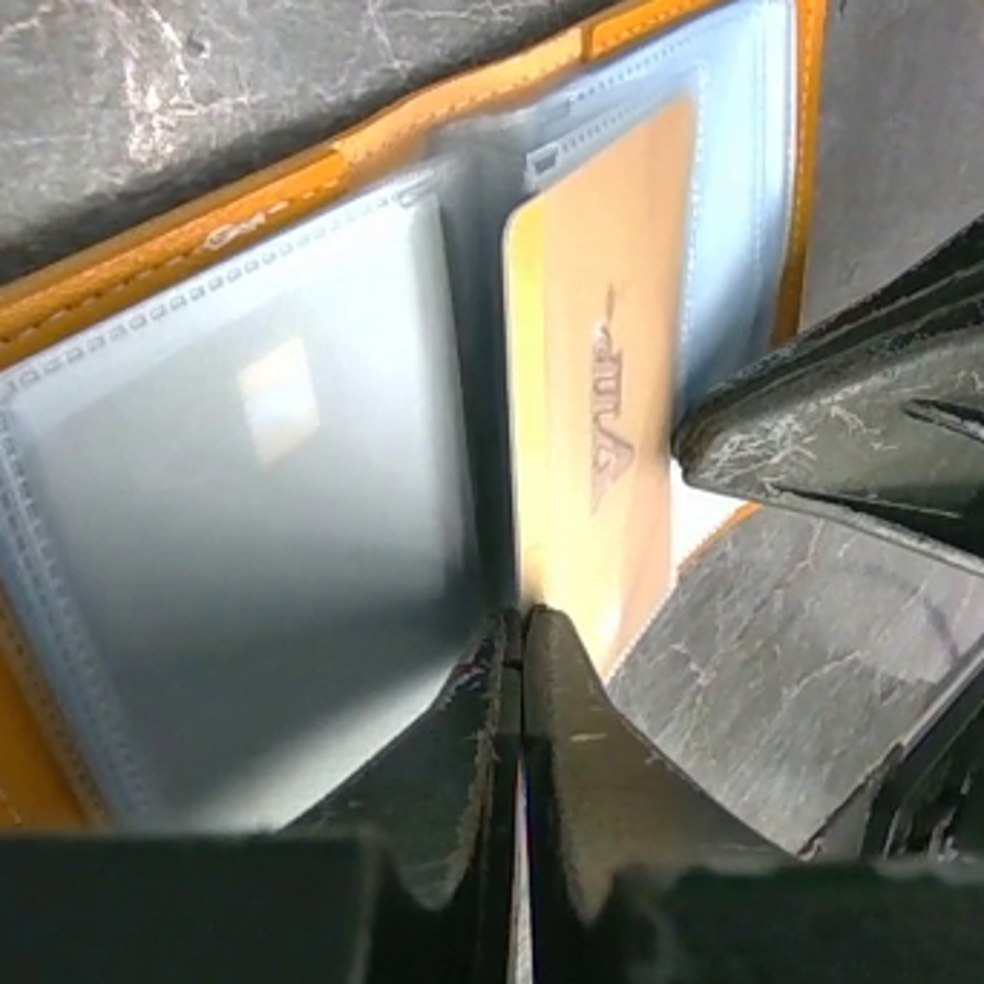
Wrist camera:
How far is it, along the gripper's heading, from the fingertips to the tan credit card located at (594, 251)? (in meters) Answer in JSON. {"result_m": 0.032}
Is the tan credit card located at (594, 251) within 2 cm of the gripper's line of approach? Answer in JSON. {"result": false}
